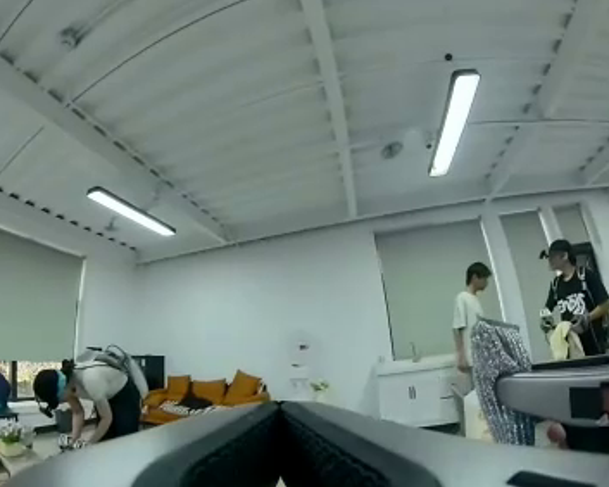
[request] Can you tell how far the point at (416,130) is from the camera?
[reply] The point at (416,130) lies at roughly 192 cm from the camera.
[request] Estimate the distance between the camera and the point at (344,365).
[reply] The estimated depth of the point at (344,365) from the camera is 296 cm.
[request] What's the depth to the point at (159,380)?
[reply] The distance between the camera and the point at (159,380) comes out to 325 cm.
[request] Compute the depth of the point at (466,208) in camera coordinates.
[reply] The point at (466,208) has a depth from the camera of 335 cm.
[request] Looking at this photo, what's the depth of the point at (166,334)?
[reply] The point at (166,334) sits 359 cm from the camera.
[request] Checking: how far is the point at (313,282) from my camera right now?
[reply] The distance between the lens and the point at (313,282) is 341 cm.
[request] Estimate how far from the lens the point at (337,239) is.
[reply] Seen from the camera, the point at (337,239) lies at a depth of 355 cm.
